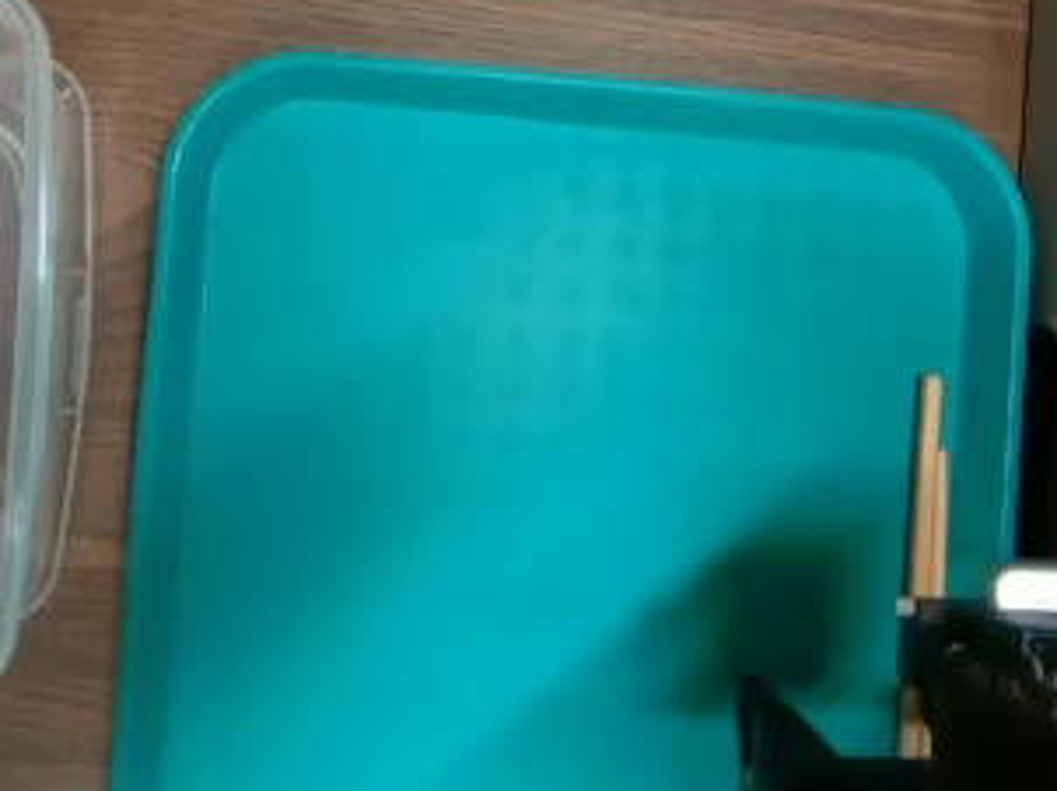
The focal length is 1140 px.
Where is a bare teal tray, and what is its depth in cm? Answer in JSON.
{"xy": [558, 309], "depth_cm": 40.0}
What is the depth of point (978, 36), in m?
0.419
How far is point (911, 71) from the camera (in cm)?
41.7
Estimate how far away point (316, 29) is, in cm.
39.8
